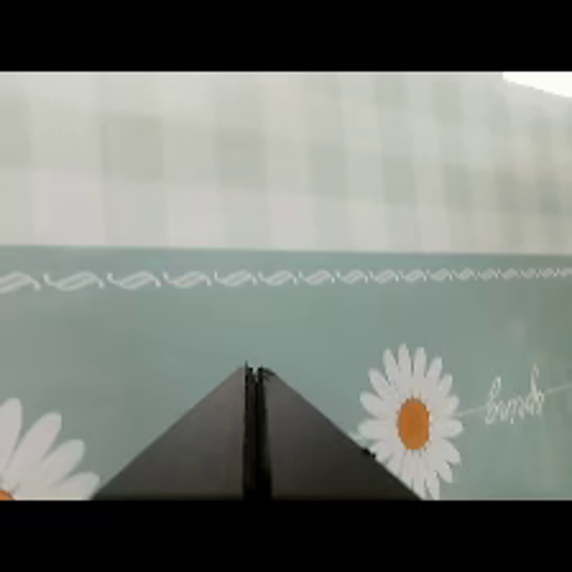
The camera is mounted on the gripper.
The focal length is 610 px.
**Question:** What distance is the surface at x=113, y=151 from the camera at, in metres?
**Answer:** 0.349

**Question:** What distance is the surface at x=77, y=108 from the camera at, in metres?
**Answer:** 0.339

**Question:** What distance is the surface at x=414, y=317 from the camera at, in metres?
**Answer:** 0.486

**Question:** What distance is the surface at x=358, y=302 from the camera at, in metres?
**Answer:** 0.452

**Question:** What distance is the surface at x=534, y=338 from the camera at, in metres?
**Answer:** 0.585

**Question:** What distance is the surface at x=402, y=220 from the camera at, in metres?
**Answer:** 0.490

